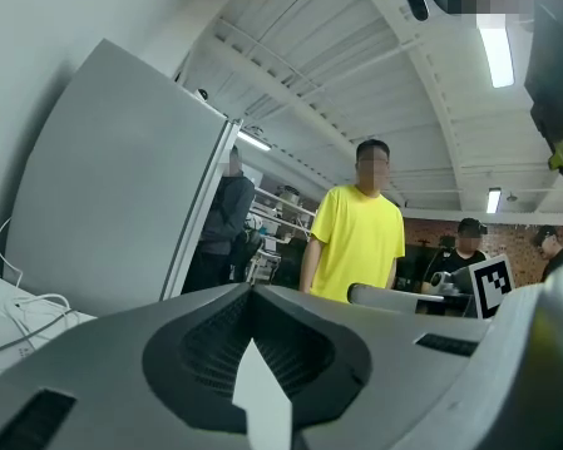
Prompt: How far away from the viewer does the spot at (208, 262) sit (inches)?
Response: 51.8 in.

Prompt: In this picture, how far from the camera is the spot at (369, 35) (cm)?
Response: 107.2 cm.

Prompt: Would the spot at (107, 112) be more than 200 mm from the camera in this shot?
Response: Yes.

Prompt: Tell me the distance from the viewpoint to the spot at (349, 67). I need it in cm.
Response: 147.8 cm.

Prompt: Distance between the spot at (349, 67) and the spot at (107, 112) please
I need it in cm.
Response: 209.1 cm.

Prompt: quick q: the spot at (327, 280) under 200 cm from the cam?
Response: Yes.

